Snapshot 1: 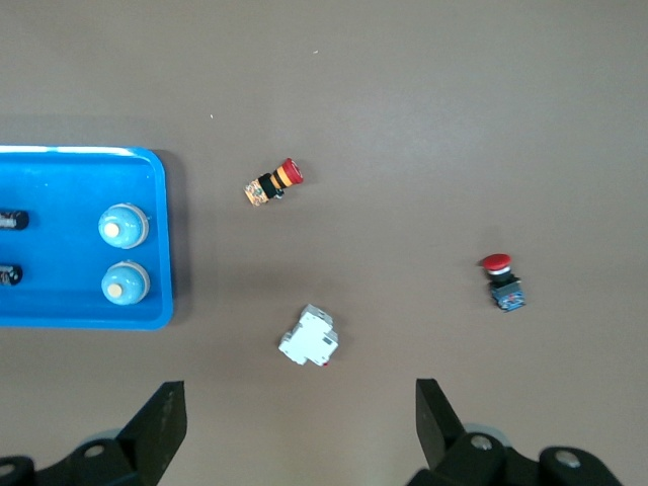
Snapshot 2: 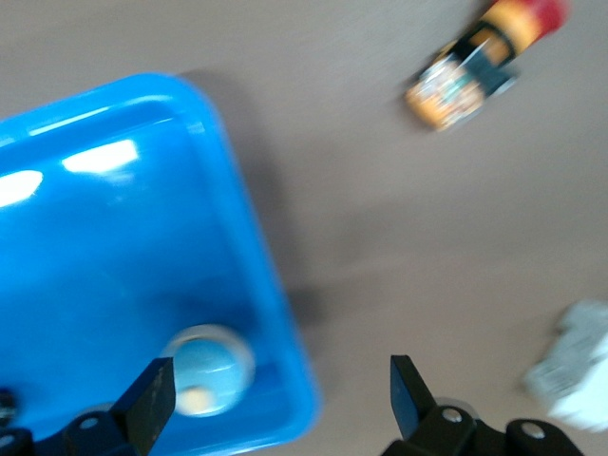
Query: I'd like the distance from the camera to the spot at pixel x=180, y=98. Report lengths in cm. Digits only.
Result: 19.5
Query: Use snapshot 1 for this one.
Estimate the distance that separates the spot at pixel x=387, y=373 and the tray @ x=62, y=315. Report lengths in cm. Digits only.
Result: 50.4
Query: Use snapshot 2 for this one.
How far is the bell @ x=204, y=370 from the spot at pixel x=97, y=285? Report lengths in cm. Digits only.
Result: 10.1
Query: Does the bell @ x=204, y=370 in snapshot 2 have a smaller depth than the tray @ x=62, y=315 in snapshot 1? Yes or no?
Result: yes
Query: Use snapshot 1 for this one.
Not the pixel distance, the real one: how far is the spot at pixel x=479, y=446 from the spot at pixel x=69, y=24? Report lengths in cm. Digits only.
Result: 67.3
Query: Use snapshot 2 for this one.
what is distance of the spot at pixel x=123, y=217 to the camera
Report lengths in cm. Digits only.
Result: 24.7
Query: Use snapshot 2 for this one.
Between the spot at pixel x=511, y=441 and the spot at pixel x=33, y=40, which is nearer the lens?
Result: spot at pixel x=511, y=441
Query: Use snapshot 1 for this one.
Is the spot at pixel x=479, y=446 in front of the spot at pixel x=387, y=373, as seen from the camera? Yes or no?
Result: yes
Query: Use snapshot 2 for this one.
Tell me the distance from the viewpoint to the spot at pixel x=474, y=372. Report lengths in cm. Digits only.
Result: 28.3
